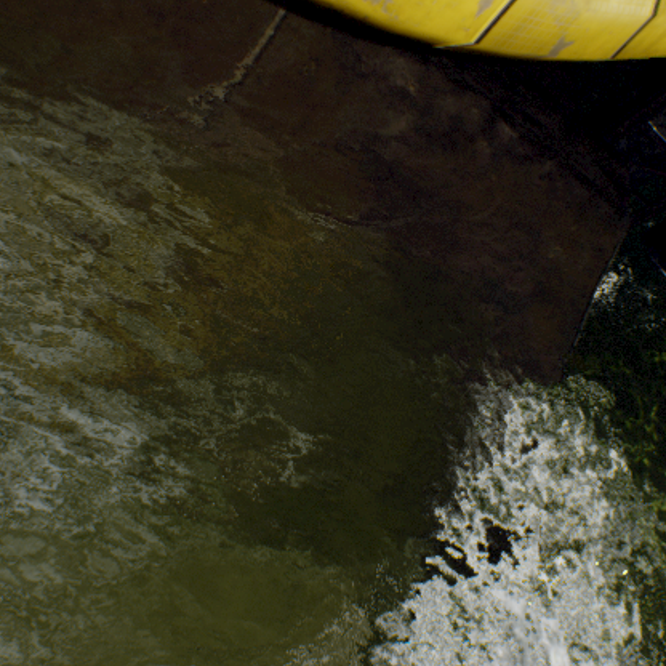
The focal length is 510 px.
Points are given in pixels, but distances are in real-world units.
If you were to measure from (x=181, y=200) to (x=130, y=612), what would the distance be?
0.99 meters

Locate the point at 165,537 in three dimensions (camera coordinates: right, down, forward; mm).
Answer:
(-411, 493, 1374)

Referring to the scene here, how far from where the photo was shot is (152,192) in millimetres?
1335

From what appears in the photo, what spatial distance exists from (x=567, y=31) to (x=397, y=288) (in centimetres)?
83

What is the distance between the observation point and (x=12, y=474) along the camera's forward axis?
3.89 ft

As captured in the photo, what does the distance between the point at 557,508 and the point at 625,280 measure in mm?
5061

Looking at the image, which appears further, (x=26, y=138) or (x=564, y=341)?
(x=564, y=341)

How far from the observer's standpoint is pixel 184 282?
1324 mm

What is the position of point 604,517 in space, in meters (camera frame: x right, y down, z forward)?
(4.72, 3.14, 9.17)

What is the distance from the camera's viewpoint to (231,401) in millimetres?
1302

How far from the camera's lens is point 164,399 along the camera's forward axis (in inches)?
48.6

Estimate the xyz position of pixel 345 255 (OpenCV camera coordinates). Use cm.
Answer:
(4, -24, 154)

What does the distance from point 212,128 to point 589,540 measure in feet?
31.8

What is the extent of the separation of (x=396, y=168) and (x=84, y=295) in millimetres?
985

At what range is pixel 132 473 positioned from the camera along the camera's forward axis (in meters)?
1.35

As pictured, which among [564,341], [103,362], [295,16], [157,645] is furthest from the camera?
[564,341]

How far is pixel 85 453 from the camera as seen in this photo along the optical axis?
1285mm

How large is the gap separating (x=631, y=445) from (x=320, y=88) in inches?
426

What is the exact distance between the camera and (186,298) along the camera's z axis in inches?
51.8

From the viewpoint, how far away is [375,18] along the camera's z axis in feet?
3.32

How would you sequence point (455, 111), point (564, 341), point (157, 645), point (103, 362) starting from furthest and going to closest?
point (564, 341), point (455, 111), point (157, 645), point (103, 362)

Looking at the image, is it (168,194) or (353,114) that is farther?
(353,114)

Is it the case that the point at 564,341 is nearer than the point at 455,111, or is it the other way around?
the point at 455,111
